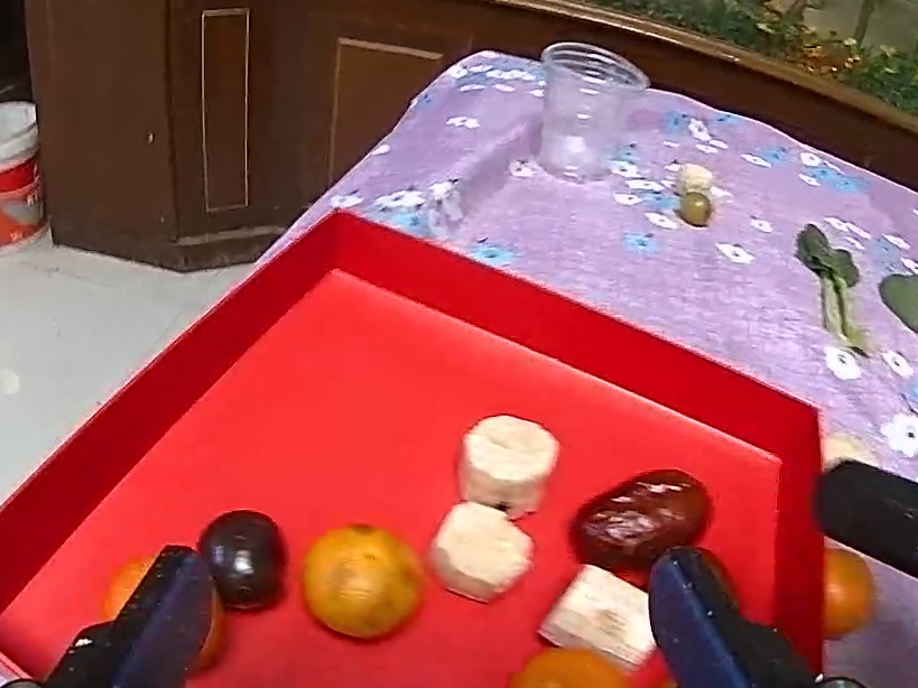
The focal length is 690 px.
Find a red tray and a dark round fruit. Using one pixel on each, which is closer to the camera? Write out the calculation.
Red tray: pixel (318, 400), depth ≈ 26.1 cm
Dark round fruit: pixel (243, 547), depth ≈ 18.5 cm
Compare the depths: 18.5 < 26.1
Answer: dark round fruit
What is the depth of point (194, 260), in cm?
159.0
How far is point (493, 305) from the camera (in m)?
0.300
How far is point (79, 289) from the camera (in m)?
1.514
